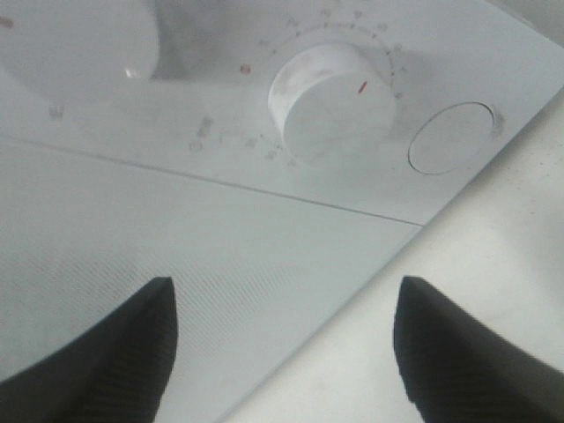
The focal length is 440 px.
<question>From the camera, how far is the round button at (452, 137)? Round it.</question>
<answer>7 inches</answer>
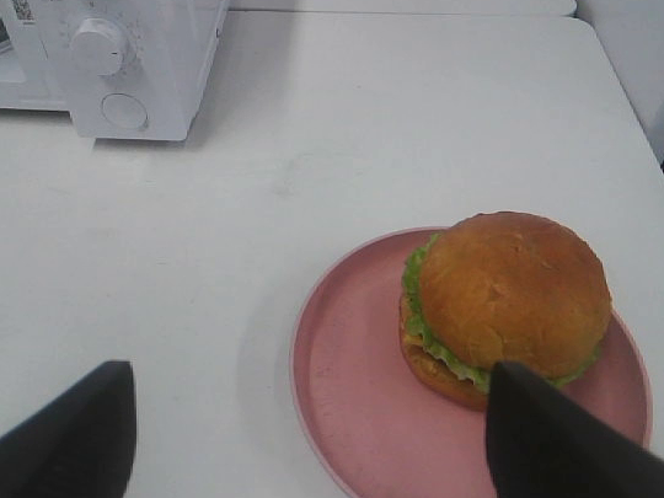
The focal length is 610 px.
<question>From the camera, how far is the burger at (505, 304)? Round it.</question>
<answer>13 inches</answer>
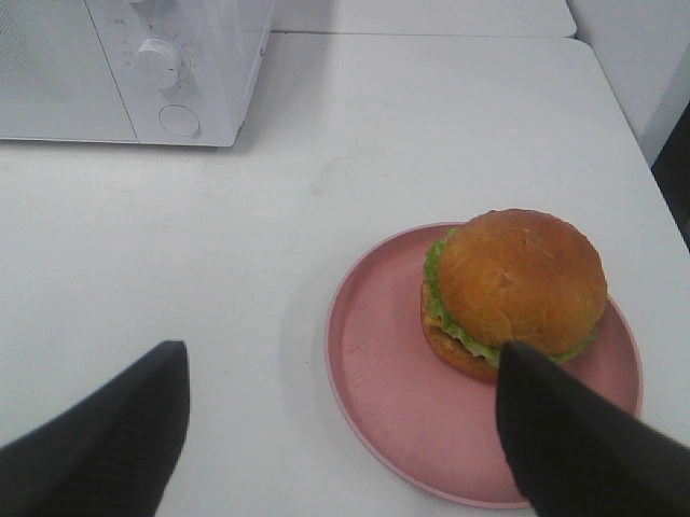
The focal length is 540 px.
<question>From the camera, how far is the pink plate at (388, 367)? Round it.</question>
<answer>15 inches</answer>
